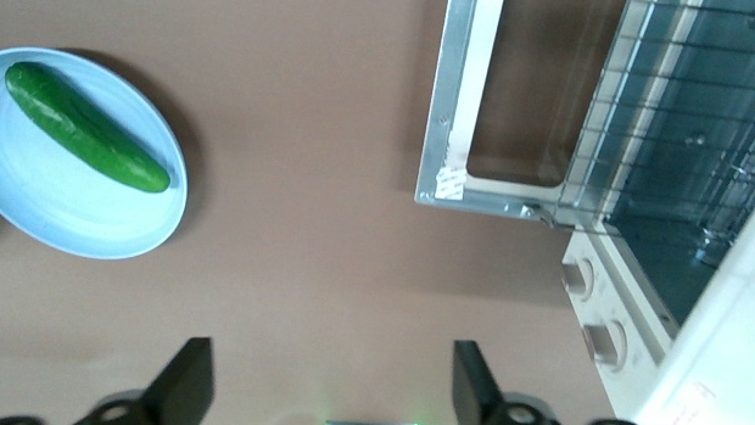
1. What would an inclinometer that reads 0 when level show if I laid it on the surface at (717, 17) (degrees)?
~2°
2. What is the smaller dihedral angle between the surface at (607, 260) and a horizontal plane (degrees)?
~86°
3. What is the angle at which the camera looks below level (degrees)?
~57°
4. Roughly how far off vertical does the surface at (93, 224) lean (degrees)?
~76°
